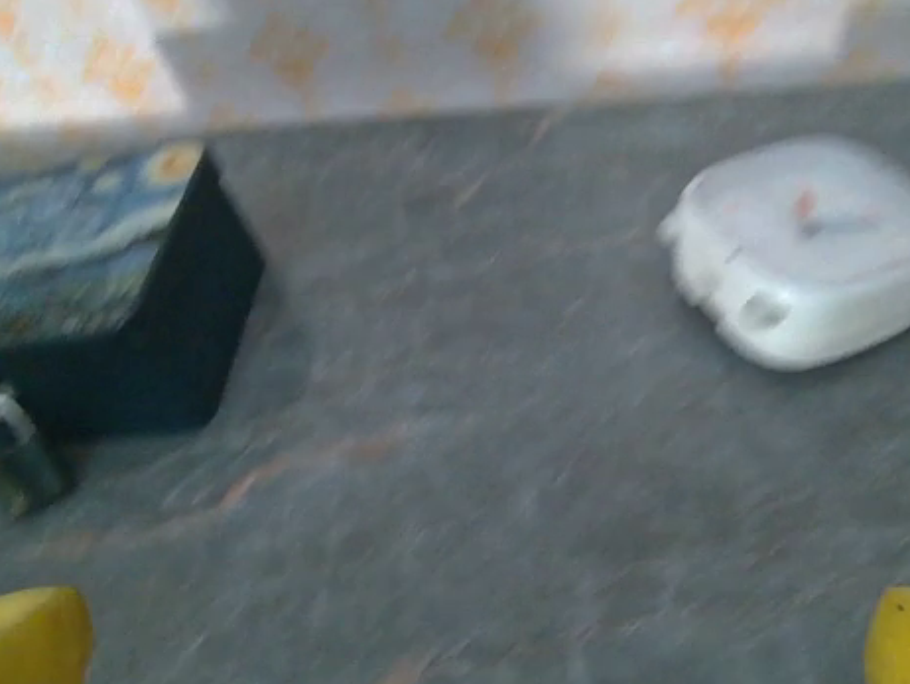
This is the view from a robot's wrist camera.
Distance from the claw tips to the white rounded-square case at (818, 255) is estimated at 242 millimetres.
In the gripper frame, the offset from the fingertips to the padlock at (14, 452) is 203 millimetres to the left, 119 millimetres down and 209 millimetres forward.
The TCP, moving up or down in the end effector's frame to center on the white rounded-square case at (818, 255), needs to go 26 millimetres down.
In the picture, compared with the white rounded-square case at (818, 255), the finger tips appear lower.
